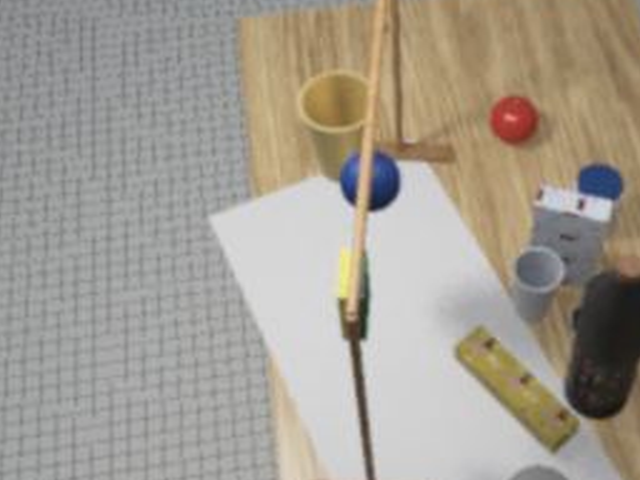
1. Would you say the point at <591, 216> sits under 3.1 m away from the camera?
yes
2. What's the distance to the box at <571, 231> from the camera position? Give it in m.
1.42 m
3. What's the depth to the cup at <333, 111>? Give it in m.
1.26 m
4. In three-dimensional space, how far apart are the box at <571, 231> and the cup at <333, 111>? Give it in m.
0.38 m
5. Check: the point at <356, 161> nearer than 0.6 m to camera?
no
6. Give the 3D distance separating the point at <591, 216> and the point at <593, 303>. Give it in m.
0.19 m
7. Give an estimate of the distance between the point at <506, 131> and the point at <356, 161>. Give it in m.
0.57 m
